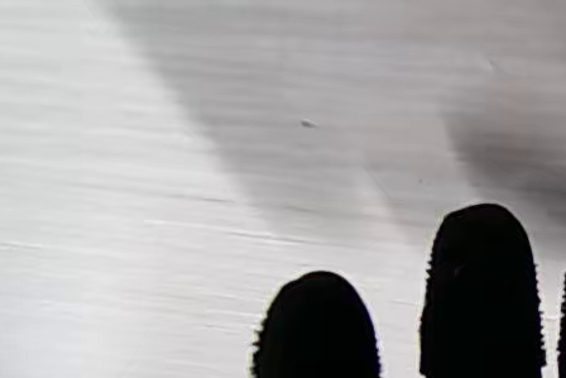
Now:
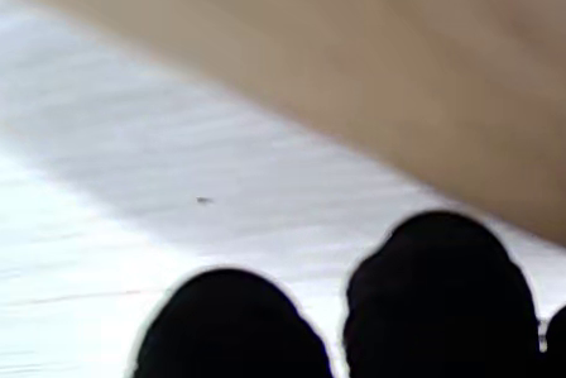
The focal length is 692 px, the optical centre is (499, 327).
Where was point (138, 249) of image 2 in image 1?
[208, 158]
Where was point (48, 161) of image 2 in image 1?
[169, 54]
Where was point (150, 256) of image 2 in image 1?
[217, 166]
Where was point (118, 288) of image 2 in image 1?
[165, 191]
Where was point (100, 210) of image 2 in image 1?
[193, 112]
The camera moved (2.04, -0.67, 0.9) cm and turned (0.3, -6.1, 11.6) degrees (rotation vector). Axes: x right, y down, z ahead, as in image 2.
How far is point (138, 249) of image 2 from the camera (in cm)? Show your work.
Same point in image 1: (208, 158)
Lens distortion: small
Corrected for the turn = (208, 158) rotated by (-0.3, 6.1, -11.6) degrees = (265, 221)
Shift in x = 265 − 138 = 127 px
Pixels from centre = 265 − 499 = -234 px
Depth = (focal length × move right − pixels from centre × move ahead) / shift = (692 × 2.04 − (-234) × 0.9) / 127 = (1411.68 − (-210.6)) / 127 = 1622.28 / 127 = 12.8 cm
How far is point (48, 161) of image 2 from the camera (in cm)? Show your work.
Same point in image 1: (169, 54)
Lens distortion: small
Corrected for the turn = (169, 54) rotated by (-0.3, 6.1, -11.6) degrees = (211, 132)
Shift in x = 211 − 48 = 163 px
Pixels from centre = 211 − 499 = -288 px
Depth = (focal length × move right − pixels from centre × move ahead) / shift = (692 × 2.04 − (-288) × 0.9) / 163 = (1411.68 − (-259.2)) / 163 = 1670.88 / 163 = 10.3 cm
